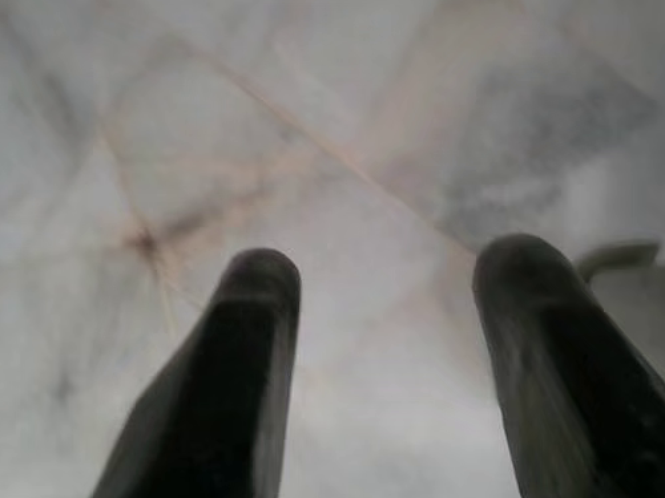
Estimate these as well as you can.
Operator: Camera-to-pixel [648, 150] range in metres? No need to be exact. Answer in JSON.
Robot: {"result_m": 0.58}
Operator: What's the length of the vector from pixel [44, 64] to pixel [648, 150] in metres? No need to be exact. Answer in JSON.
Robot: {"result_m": 0.73}
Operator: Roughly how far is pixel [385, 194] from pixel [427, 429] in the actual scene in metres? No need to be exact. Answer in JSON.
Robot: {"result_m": 0.28}
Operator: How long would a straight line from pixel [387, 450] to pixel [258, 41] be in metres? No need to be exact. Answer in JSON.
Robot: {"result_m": 0.51}
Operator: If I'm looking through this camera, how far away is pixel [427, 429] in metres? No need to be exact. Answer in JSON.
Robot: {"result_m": 0.64}
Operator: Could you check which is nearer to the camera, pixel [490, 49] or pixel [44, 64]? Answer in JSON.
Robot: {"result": "pixel [490, 49]"}
